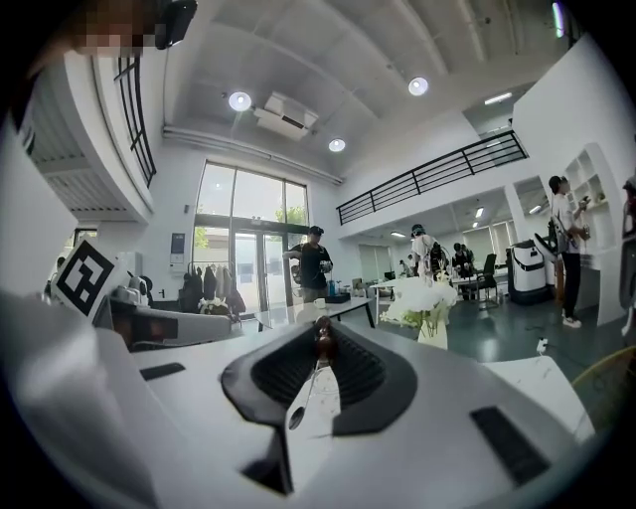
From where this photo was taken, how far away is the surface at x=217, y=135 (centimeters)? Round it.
296 centimeters from the camera.

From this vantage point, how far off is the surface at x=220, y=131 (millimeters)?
The camera is 3193 millimeters from the surface at x=220, y=131.

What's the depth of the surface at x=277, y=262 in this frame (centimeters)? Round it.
Maybe 433 centimeters.

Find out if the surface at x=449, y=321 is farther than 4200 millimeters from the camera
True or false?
False

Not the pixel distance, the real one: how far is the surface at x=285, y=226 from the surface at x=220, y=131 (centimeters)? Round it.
I'd say 358 centimeters.

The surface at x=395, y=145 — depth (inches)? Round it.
I'd estimate 153 inches.

